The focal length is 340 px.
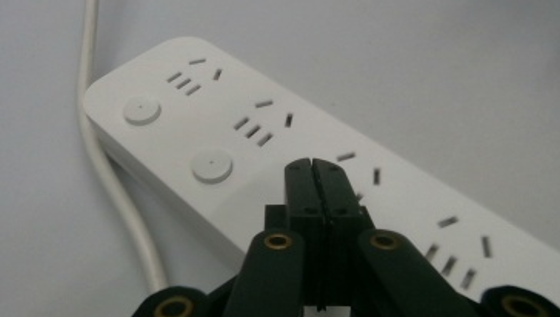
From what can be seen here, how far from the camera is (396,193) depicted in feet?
0.391

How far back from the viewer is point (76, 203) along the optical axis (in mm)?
145

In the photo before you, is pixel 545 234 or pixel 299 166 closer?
pixel 299 166

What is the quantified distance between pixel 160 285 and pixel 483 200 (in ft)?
0.473

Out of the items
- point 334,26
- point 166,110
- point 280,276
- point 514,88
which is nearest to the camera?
point 280,276

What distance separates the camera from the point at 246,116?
0.138 meters

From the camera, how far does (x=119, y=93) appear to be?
143 millimetres

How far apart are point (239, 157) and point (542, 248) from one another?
0.352 ft

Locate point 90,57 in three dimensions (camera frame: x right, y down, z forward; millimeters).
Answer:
(-101, -54, 178)

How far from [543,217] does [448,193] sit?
6.7cm

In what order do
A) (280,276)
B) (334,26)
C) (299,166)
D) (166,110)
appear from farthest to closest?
(334,26) → (166,110) → (299,166) → (280,276)

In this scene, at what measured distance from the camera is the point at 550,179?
0.162 m

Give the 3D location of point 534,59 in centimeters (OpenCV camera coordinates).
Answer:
(16.3, -6.4, 21.6)

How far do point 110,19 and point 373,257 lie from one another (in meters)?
0.238

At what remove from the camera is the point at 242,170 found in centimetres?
12.3

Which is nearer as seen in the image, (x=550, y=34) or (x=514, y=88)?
(x=514, y=88)

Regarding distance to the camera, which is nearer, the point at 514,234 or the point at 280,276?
the point at 280,276

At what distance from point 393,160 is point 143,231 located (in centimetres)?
10.0

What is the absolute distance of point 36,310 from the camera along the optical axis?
0.119m

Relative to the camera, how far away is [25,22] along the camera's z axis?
221 mm

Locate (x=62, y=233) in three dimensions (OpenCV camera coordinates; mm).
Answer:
(-91, 31, 137)

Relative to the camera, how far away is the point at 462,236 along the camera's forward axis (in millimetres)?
110

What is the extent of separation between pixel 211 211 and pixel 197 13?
0.173 metres
